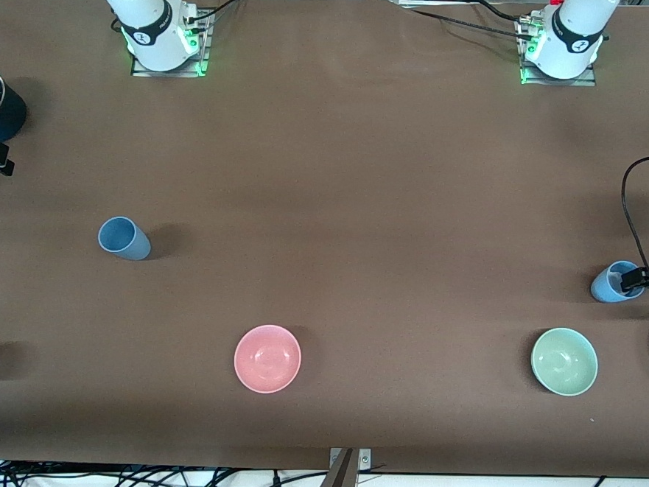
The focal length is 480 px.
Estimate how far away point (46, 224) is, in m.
1.122
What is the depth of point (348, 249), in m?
1.103
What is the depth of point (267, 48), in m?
1.276
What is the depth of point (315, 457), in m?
0.960
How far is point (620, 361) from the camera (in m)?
1.023
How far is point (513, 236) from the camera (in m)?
1.110
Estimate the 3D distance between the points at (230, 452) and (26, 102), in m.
1.009
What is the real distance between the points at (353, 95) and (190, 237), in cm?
53.1
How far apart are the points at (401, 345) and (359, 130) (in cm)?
53.1
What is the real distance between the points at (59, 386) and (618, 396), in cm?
116.4
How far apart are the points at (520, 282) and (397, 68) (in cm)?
62.5
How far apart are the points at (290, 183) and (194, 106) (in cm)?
32.8
